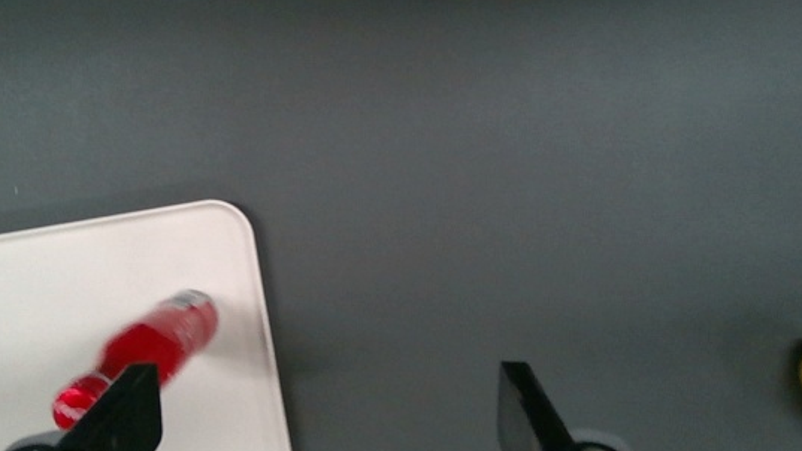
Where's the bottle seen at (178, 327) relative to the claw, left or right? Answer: Left.
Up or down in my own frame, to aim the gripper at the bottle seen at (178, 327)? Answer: Down.
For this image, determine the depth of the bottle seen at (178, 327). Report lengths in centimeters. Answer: 40.9 cm.
